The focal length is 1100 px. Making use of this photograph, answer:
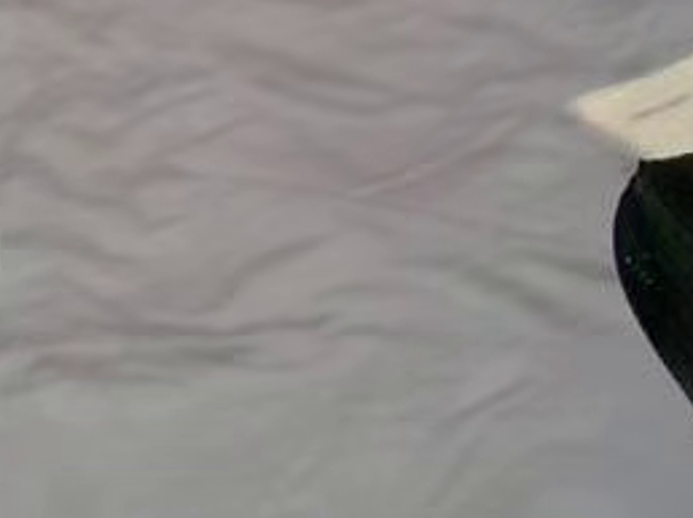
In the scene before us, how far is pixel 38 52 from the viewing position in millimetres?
638

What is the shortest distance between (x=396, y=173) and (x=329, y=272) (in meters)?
0.075

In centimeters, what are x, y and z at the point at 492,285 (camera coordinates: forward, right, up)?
(48.1, 6.2, -1.1)

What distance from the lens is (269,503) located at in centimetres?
41.0

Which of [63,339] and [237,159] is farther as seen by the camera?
[237,159]

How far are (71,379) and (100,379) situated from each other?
13 mm

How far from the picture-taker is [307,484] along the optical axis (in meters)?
0.415

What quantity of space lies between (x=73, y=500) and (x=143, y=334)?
8.5 centimetres

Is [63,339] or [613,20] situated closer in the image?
[63,339]

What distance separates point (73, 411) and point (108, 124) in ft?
0.639

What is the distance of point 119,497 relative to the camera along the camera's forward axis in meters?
0.415

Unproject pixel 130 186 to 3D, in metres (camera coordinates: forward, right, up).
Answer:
(0.547, -0.110, 0.036)

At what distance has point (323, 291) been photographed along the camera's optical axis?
0.489 metres

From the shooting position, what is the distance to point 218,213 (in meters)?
0.531

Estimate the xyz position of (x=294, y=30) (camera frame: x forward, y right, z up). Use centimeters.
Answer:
(63.8, -3.1, 13.5)

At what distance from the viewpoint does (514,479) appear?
41.2 cm

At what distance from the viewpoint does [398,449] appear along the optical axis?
0.424 meters

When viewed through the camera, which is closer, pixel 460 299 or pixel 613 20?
pixel 460 299

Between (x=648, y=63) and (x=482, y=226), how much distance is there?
16.1 centimetres

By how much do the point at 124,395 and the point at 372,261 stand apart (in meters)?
0.126

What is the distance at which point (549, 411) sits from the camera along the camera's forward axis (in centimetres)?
43.2
